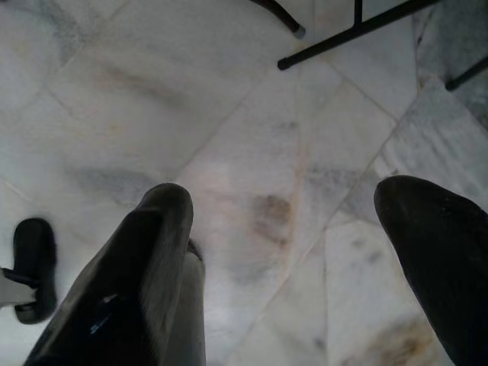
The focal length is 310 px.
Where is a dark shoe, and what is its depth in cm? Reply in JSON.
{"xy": [35, 267], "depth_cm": 56.4}
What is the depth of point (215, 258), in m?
0.65
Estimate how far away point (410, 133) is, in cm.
73.7
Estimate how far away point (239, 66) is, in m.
0.67
